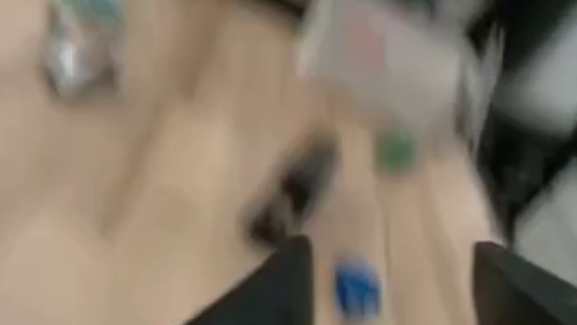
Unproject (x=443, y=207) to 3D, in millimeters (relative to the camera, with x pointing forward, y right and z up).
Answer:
(493, 144, -42)

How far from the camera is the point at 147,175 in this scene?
347 millimetres

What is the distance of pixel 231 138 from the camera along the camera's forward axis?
0.420m

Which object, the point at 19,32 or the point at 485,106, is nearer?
the point at 19,32

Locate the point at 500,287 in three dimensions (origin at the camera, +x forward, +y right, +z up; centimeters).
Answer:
(8.6, 3.5, -2.1)

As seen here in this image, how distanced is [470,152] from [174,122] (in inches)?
14.75

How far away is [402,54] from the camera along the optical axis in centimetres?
60.4

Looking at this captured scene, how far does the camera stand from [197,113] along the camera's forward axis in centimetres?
42.4

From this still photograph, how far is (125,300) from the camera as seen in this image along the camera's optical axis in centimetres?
27.2

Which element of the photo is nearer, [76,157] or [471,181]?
[76,157]

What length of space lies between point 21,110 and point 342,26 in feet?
1.082

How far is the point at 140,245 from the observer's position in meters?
0.302

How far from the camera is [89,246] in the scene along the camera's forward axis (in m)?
0.286

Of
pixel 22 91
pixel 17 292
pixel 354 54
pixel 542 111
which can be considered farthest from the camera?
pixel 542 111

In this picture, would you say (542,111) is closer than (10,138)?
No

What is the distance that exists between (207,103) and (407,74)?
0.234 metres

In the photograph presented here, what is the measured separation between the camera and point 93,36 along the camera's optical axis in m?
0.437

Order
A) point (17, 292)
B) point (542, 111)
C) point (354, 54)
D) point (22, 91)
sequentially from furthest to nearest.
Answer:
point (542, 111)
point (354, 54)
point (22, 91)
point (17, 292)

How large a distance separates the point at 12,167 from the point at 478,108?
20.83 inches

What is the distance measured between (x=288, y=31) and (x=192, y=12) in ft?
0.427

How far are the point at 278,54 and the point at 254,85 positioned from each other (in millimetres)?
91

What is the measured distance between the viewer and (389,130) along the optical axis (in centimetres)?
56.9

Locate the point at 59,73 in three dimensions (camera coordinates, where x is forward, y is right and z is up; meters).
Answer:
(0.382, -0.152, 0.060)
